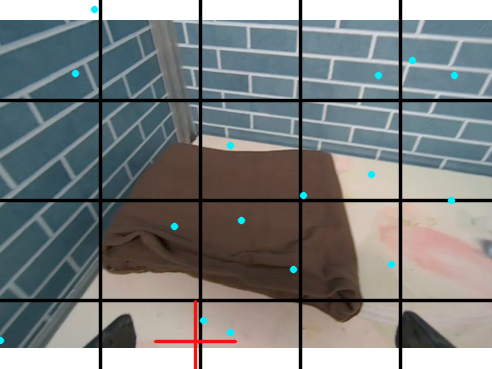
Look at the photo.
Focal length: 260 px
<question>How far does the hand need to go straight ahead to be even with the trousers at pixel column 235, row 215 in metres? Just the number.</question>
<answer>0.28</answer>
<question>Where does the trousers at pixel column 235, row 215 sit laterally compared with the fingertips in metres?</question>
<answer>left 0.04</answer>
